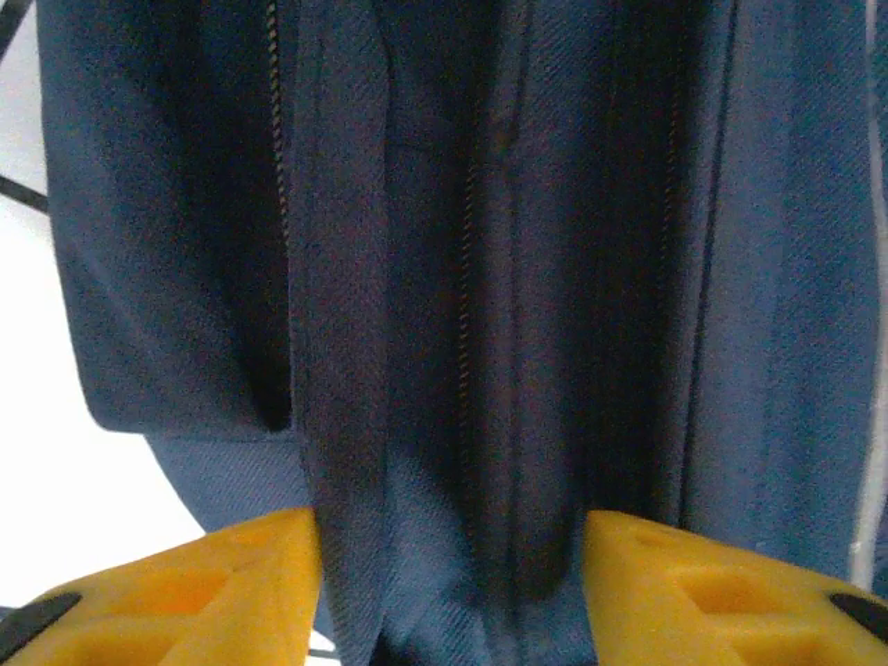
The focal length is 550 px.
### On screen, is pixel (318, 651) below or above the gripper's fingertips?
below

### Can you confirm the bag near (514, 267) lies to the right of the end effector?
yes

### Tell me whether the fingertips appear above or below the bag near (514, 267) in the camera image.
below

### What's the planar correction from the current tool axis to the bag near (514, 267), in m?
right: 0.012 / up: 0.038

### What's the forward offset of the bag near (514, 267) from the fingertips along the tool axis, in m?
0.029

